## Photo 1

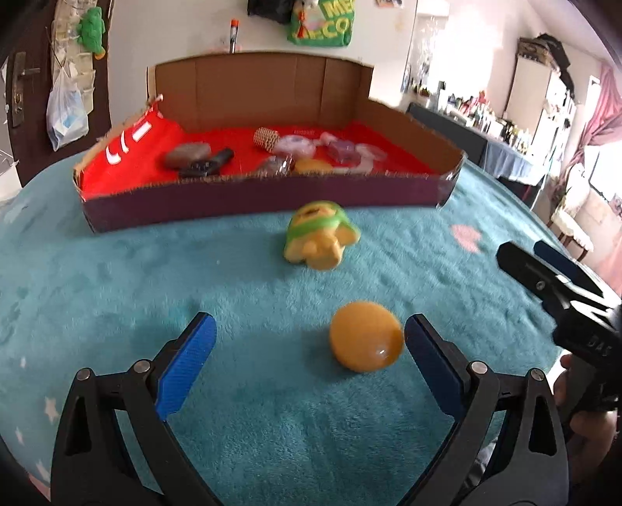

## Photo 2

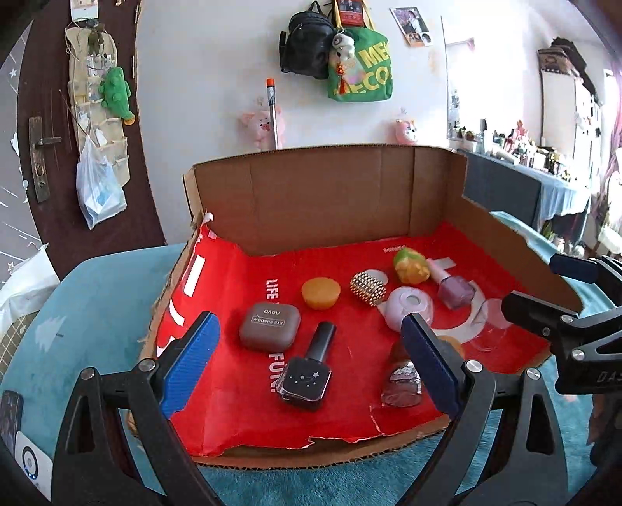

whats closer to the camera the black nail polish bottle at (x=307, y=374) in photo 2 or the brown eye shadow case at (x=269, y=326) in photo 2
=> black nail polish bottle
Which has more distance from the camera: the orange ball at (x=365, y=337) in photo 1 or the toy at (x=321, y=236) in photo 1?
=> toy
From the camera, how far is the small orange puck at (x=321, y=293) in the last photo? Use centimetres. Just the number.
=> 22.6
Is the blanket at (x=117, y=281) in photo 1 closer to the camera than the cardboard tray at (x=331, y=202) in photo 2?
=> Yes
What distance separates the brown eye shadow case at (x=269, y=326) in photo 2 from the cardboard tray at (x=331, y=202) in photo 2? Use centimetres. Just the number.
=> 17.3
